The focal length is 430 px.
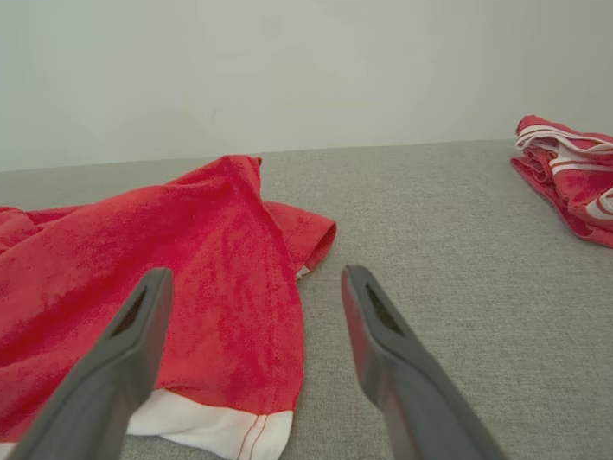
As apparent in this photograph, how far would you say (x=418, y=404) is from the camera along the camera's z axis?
0.073 meters

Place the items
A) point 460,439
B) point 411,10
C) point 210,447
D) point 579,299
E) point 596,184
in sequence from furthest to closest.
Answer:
point 411,10, point 596,184, point 579,299, point 210,447, point 460,439

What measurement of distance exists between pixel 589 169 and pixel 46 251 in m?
0.354

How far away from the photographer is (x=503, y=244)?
287mm

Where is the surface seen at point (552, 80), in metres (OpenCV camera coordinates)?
(0.330, -0.200, 0.614)

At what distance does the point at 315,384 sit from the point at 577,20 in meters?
0.615

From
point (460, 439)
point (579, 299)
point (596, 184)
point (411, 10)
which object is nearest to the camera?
point (460, 439)

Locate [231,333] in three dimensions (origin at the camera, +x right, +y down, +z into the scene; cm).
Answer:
(-3.5, 4.8, 19.1)

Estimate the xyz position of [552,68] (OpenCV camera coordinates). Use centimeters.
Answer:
(32.6, -21.4, 60.7)

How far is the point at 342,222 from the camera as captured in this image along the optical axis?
0.313 meters

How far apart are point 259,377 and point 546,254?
20.3cm

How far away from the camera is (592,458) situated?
6.54 inches

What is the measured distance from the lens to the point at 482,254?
0.912ft

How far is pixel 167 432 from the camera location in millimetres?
173

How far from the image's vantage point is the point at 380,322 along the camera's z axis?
0.305 ft

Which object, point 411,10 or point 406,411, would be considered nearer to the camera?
point 406,411

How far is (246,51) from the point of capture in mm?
598

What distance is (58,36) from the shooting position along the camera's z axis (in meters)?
0.588

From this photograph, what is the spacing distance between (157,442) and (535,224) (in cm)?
27.9

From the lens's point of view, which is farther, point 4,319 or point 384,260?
point 384,260

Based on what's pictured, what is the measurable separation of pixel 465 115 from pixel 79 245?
0.573 m

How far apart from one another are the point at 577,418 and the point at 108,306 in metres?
0.221

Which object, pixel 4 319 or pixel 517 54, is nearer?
pixel 4 319
